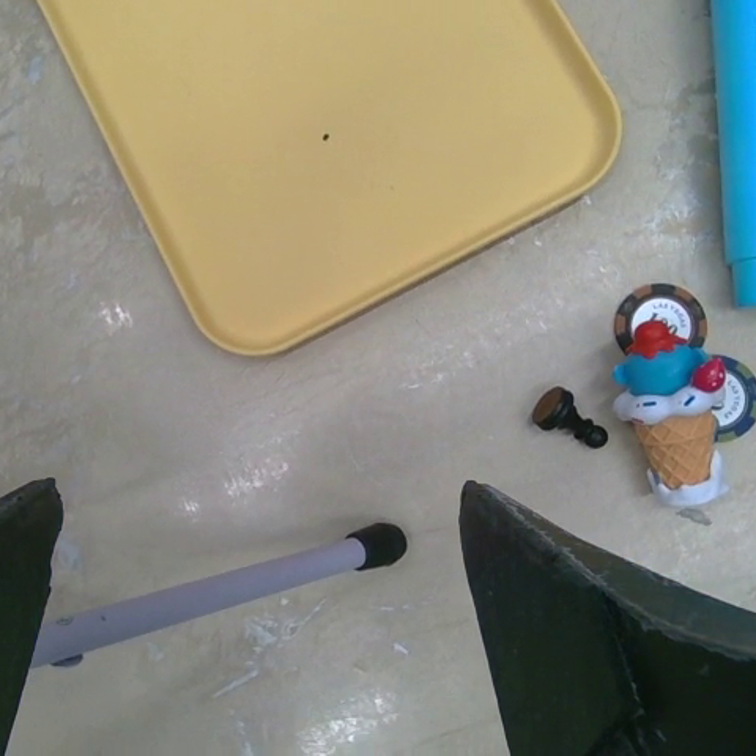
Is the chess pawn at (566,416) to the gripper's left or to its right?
Right.

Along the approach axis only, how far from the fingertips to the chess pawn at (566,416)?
Approx. 109 mm.

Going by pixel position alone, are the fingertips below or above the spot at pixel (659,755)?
Above.

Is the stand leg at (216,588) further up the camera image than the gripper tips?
No.

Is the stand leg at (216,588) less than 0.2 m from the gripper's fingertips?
Yes.

